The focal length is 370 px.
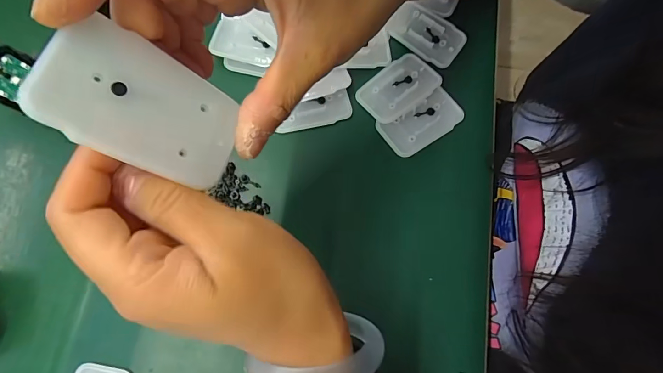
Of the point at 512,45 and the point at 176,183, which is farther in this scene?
the point at 512,45

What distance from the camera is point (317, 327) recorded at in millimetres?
150

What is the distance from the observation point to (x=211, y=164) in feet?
0.49

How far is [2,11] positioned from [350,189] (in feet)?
2.64

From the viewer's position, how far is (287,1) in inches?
5.31

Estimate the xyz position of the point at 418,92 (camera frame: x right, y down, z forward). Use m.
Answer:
(0.073, -0.079, 0.311)

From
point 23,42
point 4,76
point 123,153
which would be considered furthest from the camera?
point 23,42

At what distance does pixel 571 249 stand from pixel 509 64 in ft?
4.04

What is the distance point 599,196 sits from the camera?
20.6cm

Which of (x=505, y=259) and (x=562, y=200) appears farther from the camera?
(x=505, y=259)

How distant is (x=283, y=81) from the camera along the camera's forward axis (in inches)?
5.92

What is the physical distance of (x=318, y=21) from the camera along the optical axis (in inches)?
5.70

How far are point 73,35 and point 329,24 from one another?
0.09 metres

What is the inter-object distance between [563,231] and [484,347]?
117 mm

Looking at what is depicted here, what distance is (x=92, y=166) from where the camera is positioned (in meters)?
0.13

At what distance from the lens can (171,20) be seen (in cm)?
15.0

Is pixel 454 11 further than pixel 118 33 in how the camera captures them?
Yes

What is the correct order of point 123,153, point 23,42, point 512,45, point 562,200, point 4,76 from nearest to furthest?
point 123,153 < point 562,200 < point 4,76 < point 23,42 < point 512,45

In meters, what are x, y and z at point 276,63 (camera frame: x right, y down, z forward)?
(-0.022, -0.049, 0.147)

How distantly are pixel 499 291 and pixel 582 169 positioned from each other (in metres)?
0.15

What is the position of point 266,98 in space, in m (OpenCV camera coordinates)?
(-0.026, -0.036, 0.149)

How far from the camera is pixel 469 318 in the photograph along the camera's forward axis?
288 mm

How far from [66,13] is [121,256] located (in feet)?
0.26
